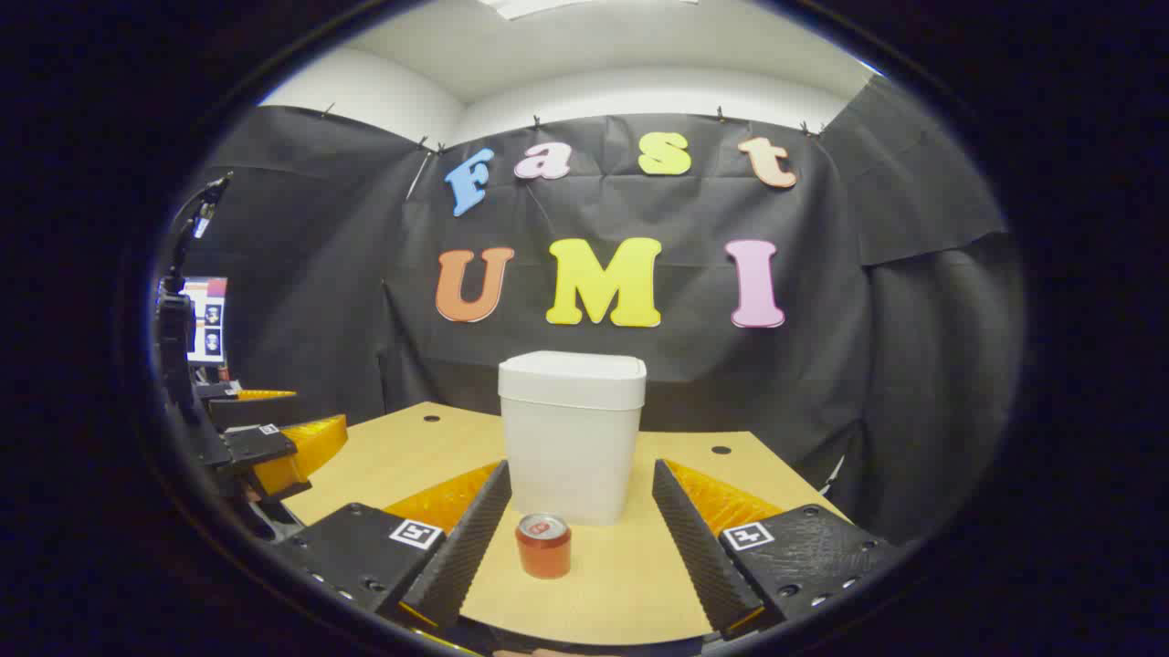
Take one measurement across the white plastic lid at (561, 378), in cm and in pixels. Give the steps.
Real span ≈ 18.7 cm
Opposite edges: (499, 375), (644, 384)
Span in the image = √((644 − 499)² + (384 − 375)²) = 145 px
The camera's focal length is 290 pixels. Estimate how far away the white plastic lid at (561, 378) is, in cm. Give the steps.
Depth = focal length × real span ÷ span in the image = 290 × 18.7 ÷ 145 = 37.4 cm
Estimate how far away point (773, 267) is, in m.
0.737
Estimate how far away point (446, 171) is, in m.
1.031
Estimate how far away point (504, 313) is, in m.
0.939
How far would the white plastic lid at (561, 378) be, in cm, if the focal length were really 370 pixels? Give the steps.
Depth = focal length × real span ÷ span in the image = 370 × 18.7 ÷ 145 = 47.7 cm
